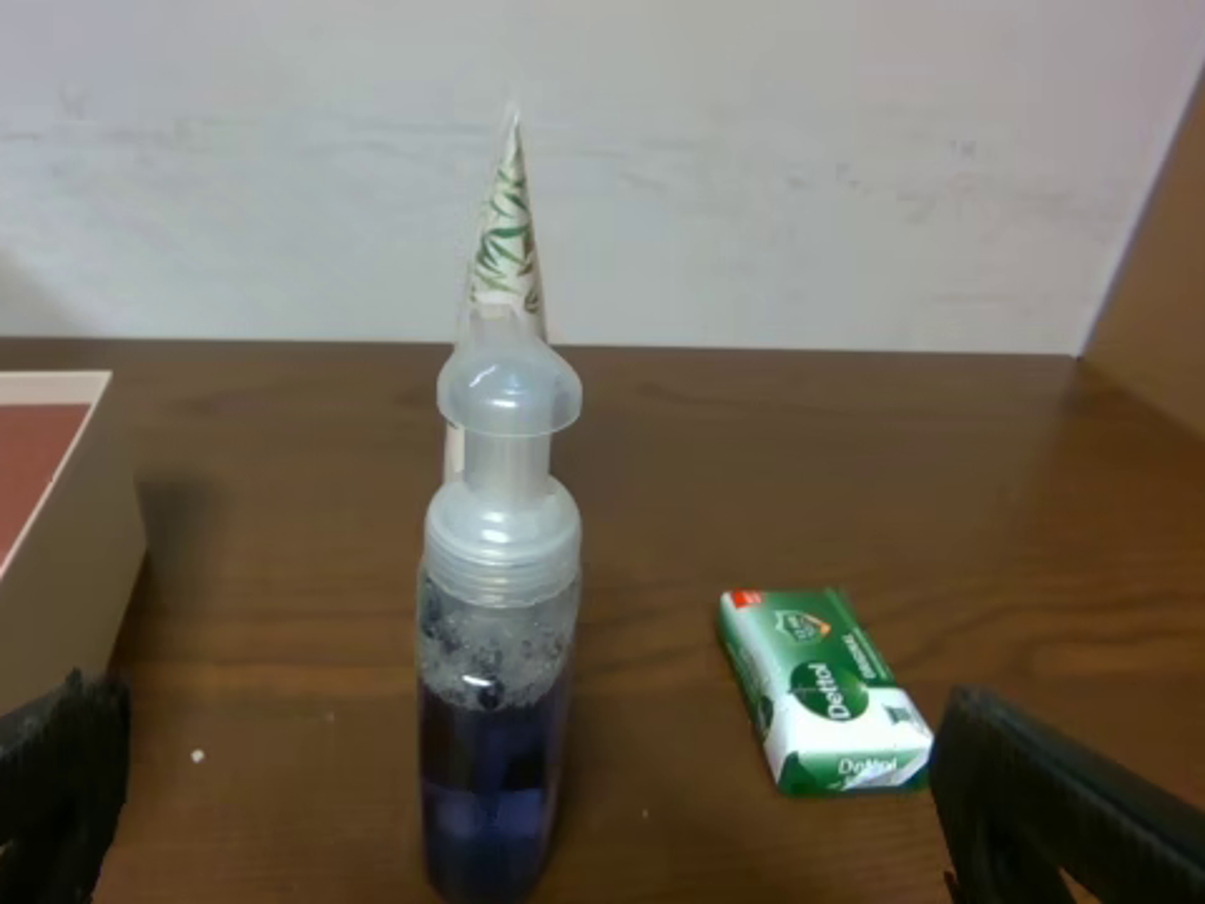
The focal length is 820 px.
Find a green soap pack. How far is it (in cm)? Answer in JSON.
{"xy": [844, 731], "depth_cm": 28.1}
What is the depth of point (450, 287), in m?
0.594
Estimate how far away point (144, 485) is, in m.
0.432
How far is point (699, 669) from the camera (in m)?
0.341
